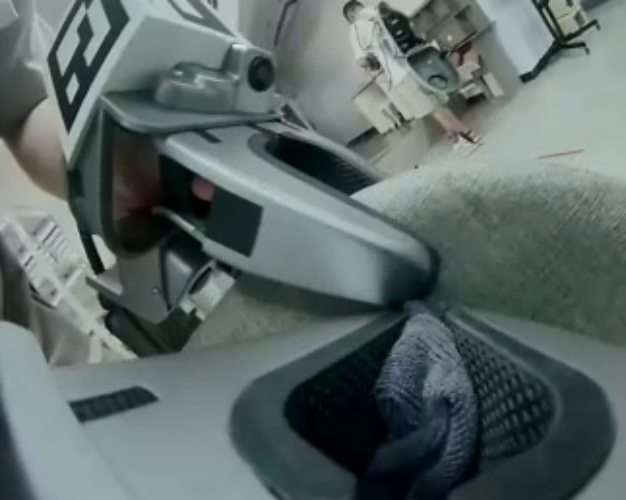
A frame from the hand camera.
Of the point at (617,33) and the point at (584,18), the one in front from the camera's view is the point at (617,33).
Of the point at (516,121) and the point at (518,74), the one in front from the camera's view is the point at (516,121).
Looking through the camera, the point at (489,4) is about 5.6 ft away.
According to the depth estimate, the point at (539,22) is 5.9 ft from the camera.
